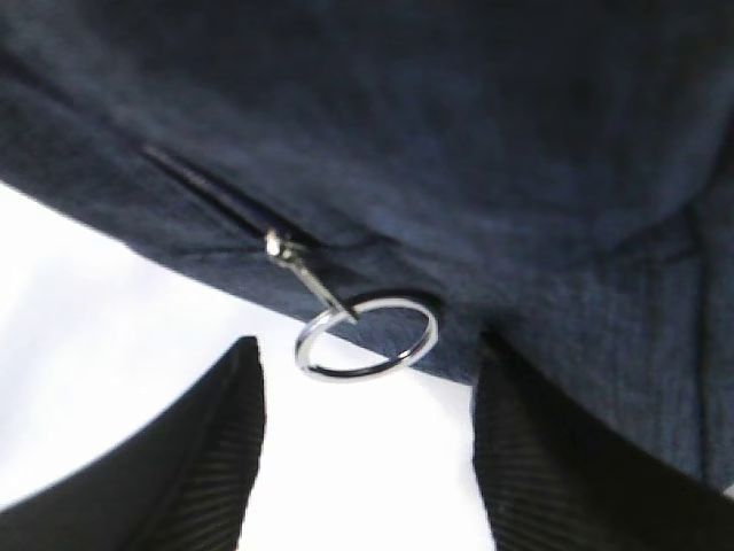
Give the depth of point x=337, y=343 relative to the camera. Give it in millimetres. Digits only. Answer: 196
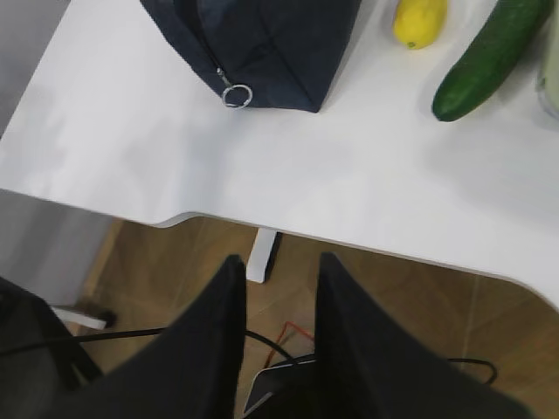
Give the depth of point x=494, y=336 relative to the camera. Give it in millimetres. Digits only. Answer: 951
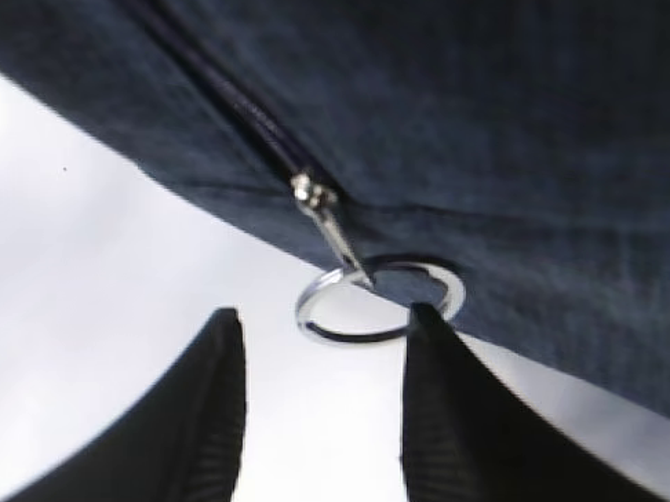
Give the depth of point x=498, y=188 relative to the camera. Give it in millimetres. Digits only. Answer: 68
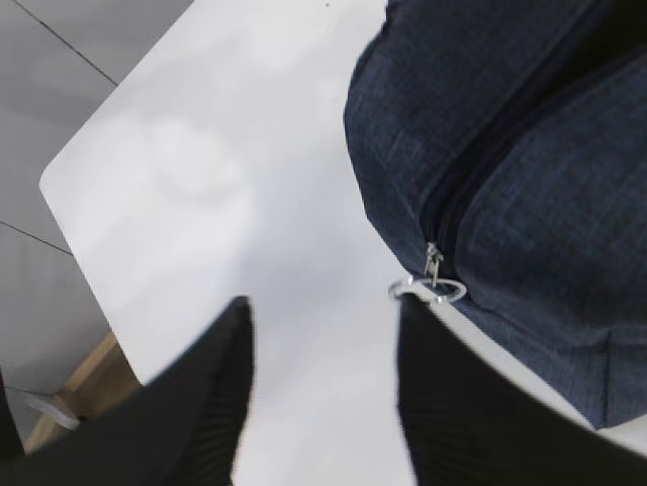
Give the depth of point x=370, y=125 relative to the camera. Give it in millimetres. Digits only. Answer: 171
